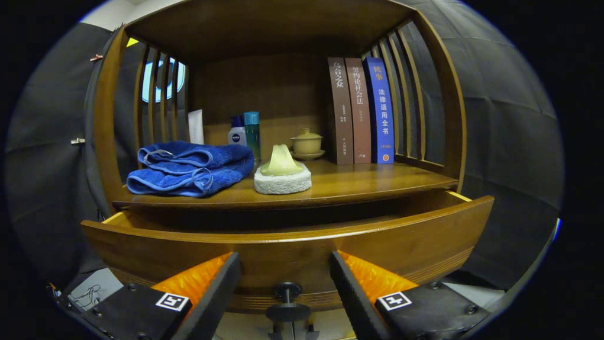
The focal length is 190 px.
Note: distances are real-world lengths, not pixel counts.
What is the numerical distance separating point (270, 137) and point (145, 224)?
405 millimetres

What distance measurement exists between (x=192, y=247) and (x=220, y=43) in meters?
0.51

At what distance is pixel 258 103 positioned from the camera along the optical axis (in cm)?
50.7

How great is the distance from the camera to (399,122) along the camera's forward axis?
382 mm

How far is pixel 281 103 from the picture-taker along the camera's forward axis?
51.4cm

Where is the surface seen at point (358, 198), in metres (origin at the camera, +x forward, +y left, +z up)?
(0.211, -0.064, -0.036)

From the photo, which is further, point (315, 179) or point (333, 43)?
point (333, 43)

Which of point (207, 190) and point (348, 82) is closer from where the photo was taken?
point (207, 190)

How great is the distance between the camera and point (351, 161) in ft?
1.29

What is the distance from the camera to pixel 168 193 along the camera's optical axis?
0.22 metres

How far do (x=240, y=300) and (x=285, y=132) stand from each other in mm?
477

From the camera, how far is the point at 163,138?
0.35 metres

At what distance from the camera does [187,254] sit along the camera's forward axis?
0.12 m

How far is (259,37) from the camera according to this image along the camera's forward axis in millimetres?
360

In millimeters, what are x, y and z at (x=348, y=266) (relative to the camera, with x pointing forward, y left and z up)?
(112, -33, -73)

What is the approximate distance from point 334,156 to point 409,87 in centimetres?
25.8

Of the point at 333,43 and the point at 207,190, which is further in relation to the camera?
the point at 333,43
